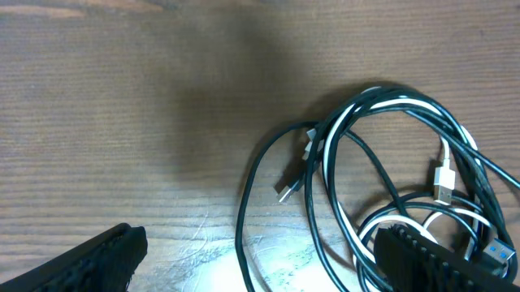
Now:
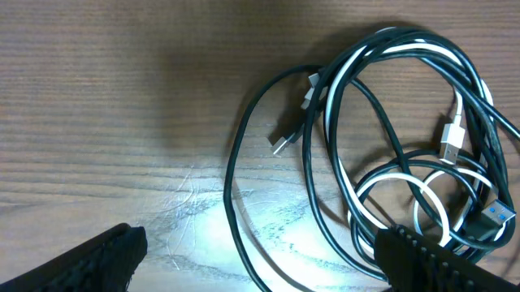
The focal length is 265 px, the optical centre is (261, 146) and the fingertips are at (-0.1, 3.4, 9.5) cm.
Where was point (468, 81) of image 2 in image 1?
[450, 128]
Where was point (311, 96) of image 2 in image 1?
[310, 148]
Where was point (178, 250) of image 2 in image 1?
out of view
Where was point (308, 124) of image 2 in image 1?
[308, 172]
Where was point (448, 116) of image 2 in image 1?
[438, 160]
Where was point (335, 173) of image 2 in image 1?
[336, 216]
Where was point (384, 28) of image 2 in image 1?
[370, 88]
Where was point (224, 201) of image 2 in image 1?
[235, 245]
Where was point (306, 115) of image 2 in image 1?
[307, 165]
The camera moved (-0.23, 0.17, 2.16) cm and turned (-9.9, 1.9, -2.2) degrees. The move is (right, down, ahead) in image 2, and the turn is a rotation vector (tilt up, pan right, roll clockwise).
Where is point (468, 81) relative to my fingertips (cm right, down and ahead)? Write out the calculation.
Match in image 1: (450, 128)
Lens distortion: small
With the camera's turn undone = (450, 128) rotated by (9.9, -1.9, 2.2) degrees = (443, 89)
Disparity in x = 443 - 468 = -25 px
Pixels from centre = 443 - 261 = 182 px
Depth = (focal length × move right - pixels from centre × move ahead) / disparity = (265 × (-0.23) - 182 × 2.16) / (-25) = (-60.95 - 393.12) / (-25) = -454.07 / (-25) = 18.2 cm
Right of the camera ≈ 14.4 cm
Down from the camera ≈ -4.5 cm
From the fingertips = (right, down, depth) - fingertips = (14.4, -4.5, 18.2) - (-0.1, 3.4, 9.5) = (14.5, -7.9, 8.7) cm
If I closed now, would that point be between the fingertips? no
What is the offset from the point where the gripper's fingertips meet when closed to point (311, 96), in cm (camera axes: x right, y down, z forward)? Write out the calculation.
Match in image 1: (310, 148)
Lens distortion: small
With the camera's turn undone = (310, 148) rotated by (9.9, -1.9, 2.2) degrees = (302, 104)
Disparity in x = 302 - 311 = -9 px, too small to triangulate
Estimated depth ≈ 16.7 cm
Right of the camera = (x - centre x) × depth / focal length = (311 - 261) × 16.7 / 265 = 3.2 cm
Down from the camera = (y - centre y) × depth / focal length = (96 - 146) × 16.7 / 265 = -3.2 cm
From the fingertips = (right, down, depth) - fingertips = (3.2, -3.2, 16.7) - (-0.1, 3.4, 9.5) = (3.3, -6.6, 7.2) cm
If I closed now, would that point be between the fingertips? no
